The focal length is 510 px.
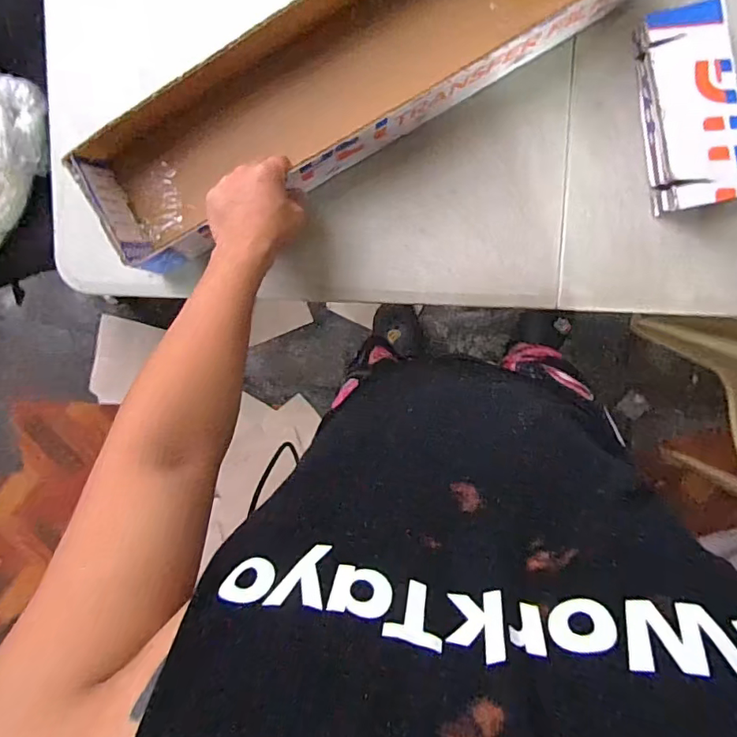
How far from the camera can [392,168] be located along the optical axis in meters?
0.57

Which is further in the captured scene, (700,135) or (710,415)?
(710,415)

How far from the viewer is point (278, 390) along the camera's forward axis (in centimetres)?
142.5

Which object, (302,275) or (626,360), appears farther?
(626,360)

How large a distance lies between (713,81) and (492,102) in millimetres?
215

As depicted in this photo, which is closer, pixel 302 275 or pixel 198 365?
pixel 198 365

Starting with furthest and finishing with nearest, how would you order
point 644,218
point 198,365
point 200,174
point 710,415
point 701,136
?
1. point 710,415
2. point 200,174
3. point 644,218
4. point 701,136
5. point 198,365

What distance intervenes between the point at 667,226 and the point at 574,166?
119 millimetres

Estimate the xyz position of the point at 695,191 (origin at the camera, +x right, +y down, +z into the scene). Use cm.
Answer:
(33.4, -18.3, 51.1)

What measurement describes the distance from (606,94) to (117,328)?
54.45 inches

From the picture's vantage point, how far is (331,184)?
568mm

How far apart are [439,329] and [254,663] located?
121.8 centimetres

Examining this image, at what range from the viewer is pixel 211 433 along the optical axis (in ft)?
1.29

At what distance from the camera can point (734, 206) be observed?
54.9 cm

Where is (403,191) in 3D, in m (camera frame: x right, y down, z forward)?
(0.041, -0.211, 0.578)

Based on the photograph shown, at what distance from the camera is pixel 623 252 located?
0.56 metres

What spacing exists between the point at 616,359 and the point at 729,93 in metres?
0.92

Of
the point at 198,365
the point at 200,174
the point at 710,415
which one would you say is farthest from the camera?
the point at 710,415

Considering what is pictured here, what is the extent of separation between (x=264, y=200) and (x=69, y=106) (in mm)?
328

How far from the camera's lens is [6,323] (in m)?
1.55

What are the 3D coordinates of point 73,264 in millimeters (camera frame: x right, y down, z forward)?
(-374, -134, 621)

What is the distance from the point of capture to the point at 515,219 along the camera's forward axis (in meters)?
0.57

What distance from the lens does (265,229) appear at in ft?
1.55
